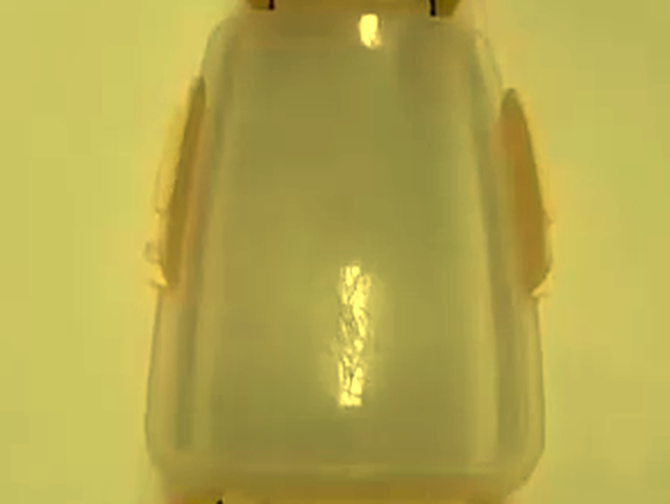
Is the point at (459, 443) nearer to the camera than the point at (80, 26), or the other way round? the point at (459, 443)
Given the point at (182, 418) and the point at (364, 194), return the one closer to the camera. the point at (182, 418)
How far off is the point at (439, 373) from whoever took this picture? approx. 129 millimetres
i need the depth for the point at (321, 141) approx. 156 millimetres
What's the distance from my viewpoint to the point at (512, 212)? approx. 147 millimetres
